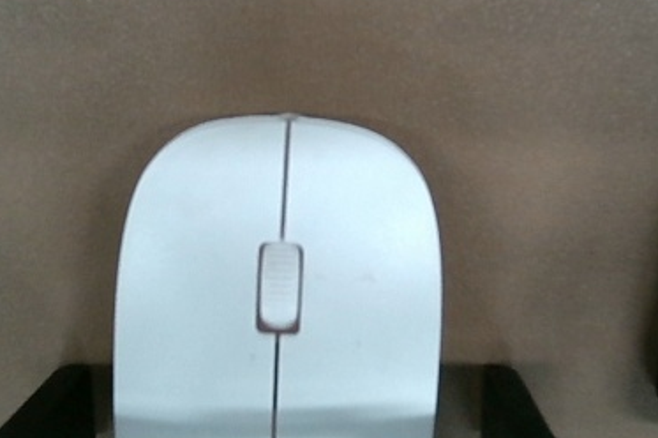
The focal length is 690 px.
The vertical component of the white mouse at (277, 343)'s offset from the gripper axis, in the wrist image, is 3.6cm up.
